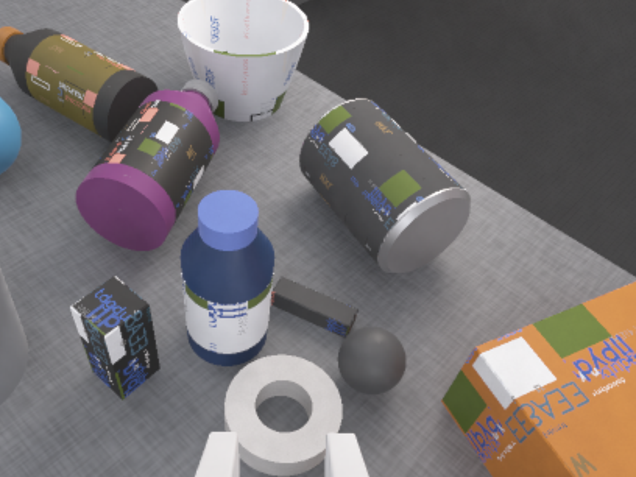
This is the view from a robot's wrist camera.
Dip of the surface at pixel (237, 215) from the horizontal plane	0 deg
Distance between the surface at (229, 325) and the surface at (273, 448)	2.8 inches
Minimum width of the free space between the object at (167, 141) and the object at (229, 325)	1.8 inches
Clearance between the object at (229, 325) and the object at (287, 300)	0.4 inches
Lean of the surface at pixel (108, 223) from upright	0 deg
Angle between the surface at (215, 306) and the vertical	0 deg
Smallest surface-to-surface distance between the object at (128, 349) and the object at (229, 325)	0.9 inches
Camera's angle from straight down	43 deg
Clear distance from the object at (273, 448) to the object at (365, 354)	0.3 inches
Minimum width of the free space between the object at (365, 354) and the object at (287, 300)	0.4 inches
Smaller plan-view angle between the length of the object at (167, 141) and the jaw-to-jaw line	74 deg
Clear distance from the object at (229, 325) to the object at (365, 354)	1.8 inches
